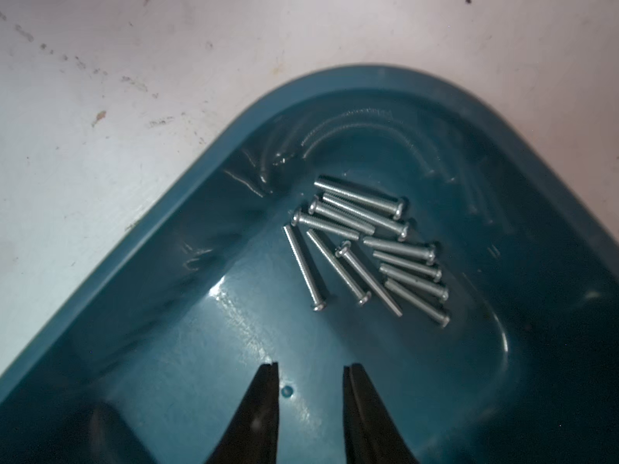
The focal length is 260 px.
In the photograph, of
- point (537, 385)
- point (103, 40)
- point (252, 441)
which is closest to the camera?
point (252, 441)

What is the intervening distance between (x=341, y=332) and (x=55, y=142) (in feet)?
0.594

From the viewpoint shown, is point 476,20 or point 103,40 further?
point 103,40

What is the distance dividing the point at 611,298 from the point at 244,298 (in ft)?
0.447

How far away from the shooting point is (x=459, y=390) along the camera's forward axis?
0.419ft

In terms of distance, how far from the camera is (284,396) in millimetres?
140

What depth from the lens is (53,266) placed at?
0.501 feet

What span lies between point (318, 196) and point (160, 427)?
149 millimetres

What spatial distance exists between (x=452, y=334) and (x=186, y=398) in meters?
0.145

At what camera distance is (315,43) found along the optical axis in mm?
126

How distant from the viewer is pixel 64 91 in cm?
14.4

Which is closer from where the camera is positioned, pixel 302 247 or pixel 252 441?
pixel 252 441

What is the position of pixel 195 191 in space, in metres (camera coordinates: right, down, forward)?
(-0.034, -0.011, 0.080)

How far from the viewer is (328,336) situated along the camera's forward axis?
13.4 centimetres

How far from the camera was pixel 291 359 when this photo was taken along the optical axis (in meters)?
0.137

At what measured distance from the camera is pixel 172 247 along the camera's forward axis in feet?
0.314

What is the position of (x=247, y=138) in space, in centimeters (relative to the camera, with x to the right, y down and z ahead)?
(-1.8, -2.5, 7.6)
